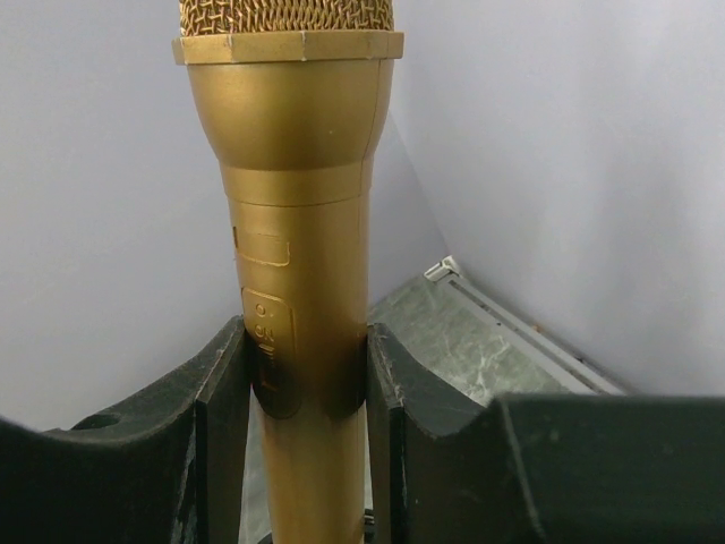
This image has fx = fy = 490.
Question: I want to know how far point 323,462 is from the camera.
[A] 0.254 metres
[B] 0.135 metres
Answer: B

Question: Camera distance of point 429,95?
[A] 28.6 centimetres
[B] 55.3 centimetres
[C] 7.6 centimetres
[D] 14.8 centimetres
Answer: B

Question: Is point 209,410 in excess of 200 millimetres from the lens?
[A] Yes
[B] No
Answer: B

